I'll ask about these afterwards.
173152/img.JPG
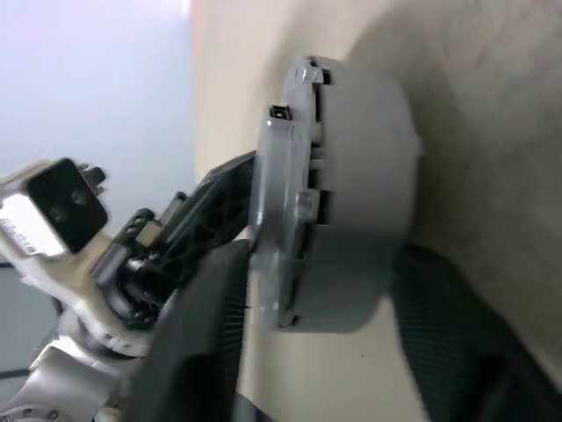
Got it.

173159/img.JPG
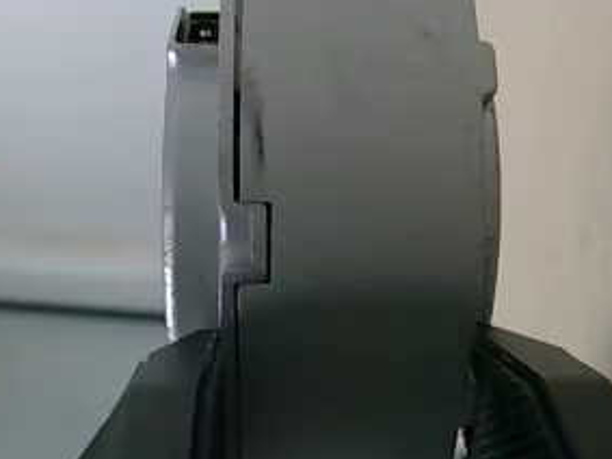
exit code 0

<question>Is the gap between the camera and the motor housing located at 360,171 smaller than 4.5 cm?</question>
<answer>No.</answer>
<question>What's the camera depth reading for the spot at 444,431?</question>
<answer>9.6 cm.</answer>
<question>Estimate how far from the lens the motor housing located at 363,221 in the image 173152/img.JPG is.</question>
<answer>7.8 cm.</answer>
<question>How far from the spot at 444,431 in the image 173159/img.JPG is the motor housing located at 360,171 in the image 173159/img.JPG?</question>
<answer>3.1 cm.</answer>
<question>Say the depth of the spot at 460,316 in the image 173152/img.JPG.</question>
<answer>6.4 cm.</answer>
